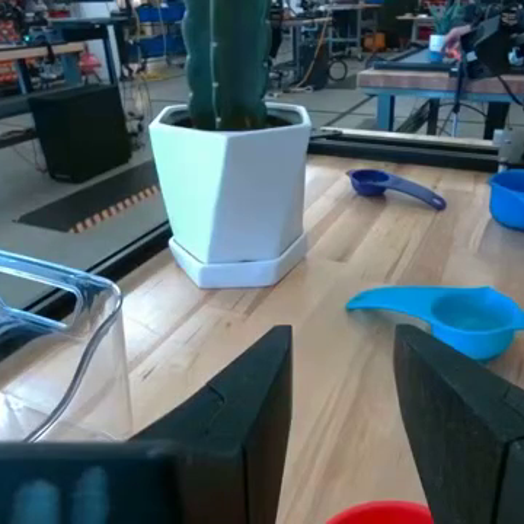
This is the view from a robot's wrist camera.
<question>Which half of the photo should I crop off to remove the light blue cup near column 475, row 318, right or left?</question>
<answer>right</answer>
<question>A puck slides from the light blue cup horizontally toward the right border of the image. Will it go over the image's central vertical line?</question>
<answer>no</answer>
